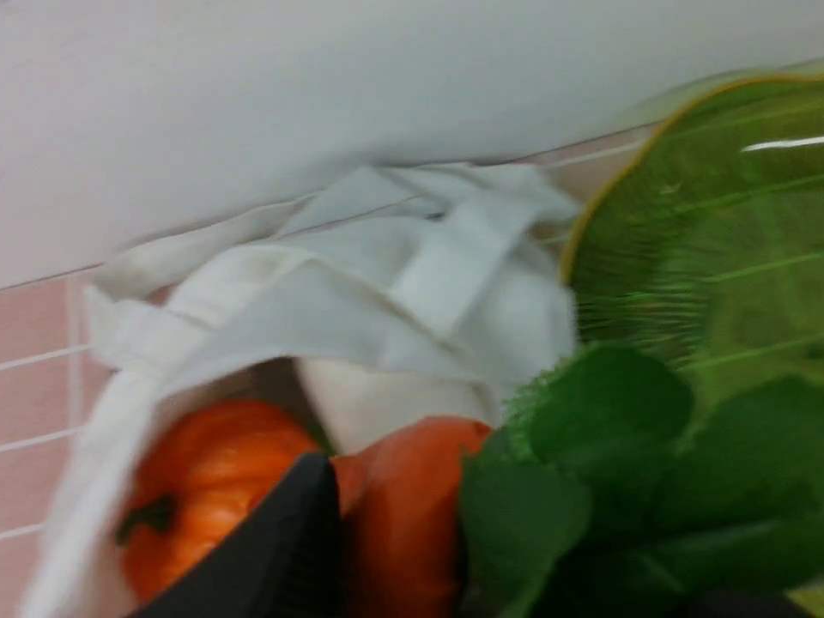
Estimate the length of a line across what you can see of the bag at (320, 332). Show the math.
True span ≈ 23.4 cm
Endpoints: (70, 460), (574, 204)
Span in the image = sqrt((574 - 70)^2 + (460 - 204)^2) = 565 px
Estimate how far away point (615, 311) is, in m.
0.35
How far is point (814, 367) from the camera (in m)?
0.35
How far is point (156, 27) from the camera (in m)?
0.25
